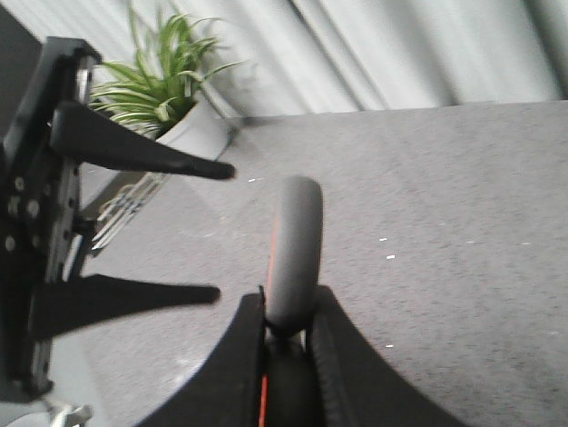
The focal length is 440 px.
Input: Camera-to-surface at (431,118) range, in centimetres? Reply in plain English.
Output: Estimated at 65.6 cm.
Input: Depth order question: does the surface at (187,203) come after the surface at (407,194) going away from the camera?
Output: yes
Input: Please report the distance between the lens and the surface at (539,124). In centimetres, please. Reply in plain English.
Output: It's about 51.6 cm away.
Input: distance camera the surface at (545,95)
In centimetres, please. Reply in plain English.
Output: Around 54.1 cm.
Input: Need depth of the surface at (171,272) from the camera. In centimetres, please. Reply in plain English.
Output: Maybe 84.2 cm.
